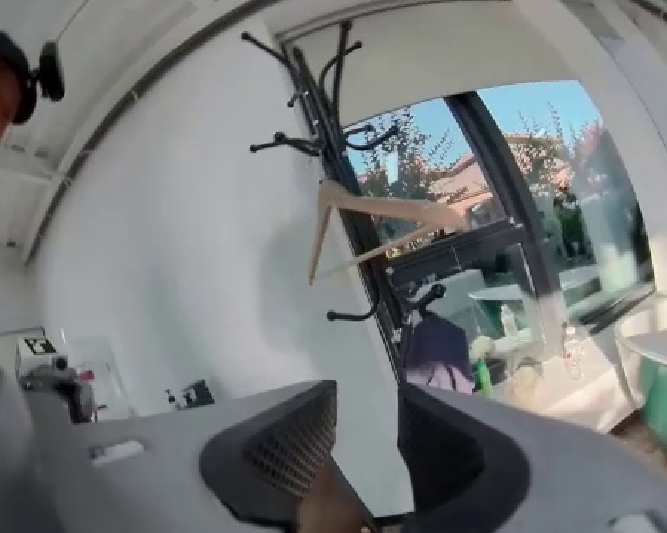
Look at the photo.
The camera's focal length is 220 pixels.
Work out how far point column 538, row 260 is from point column 406, row 263. [cm]
That's roughly 59.9 cm.
Checking: how far is point column 296, row 161 from my camera right now? [cm]
72.6 cm.
Give me the range from the camera to point column 291, row 207. [cm]
About 72.4 cm.
which of point column 449, row 355 and point column 511, row 147 does the camera see from farther away
My answer is point column 511, row 147.
How far is point column 296, row 161 away from point column 291, row 207? [cm]
It's about 16.3 cm.
Point column 538, row 260 is how far from the camera? [cm]
I'd say 72.8 cm.
how far point column 225, row 115 from point column 511, row 147
[cm]
I'd say 128.0 cm.
